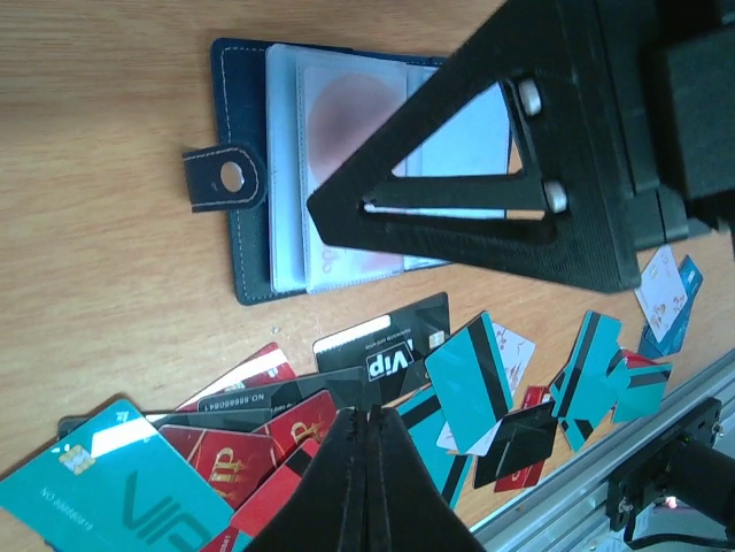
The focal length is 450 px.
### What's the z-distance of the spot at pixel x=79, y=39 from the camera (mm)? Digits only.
145

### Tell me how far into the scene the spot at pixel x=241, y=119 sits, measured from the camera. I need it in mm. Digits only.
171

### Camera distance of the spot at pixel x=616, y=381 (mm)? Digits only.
383

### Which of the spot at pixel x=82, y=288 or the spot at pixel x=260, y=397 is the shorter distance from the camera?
spot at pixel x=82, y=288

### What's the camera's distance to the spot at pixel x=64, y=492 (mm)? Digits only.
174

